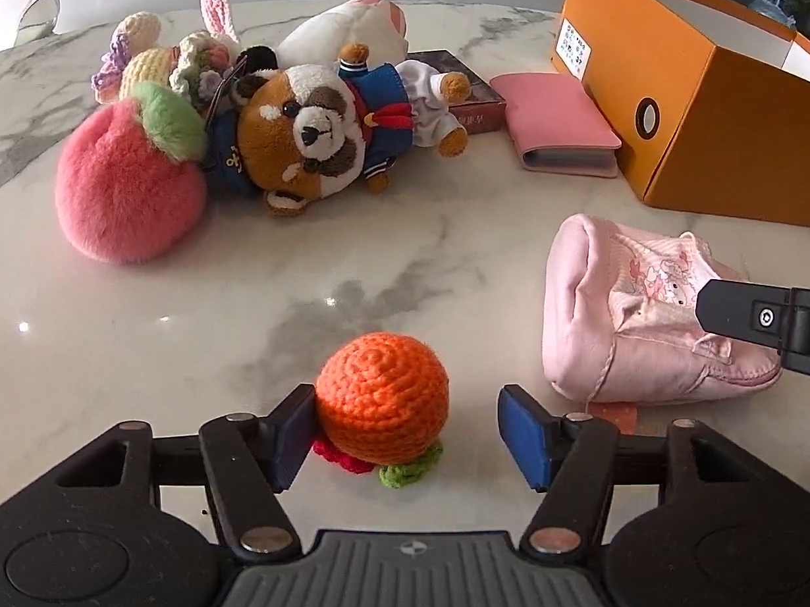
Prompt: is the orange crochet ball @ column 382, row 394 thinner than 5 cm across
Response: yes

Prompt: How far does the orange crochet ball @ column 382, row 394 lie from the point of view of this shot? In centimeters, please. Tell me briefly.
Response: About 13.0 cm.

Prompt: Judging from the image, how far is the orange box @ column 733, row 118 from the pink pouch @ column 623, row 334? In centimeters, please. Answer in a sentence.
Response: That's roughly 16.9 cm.

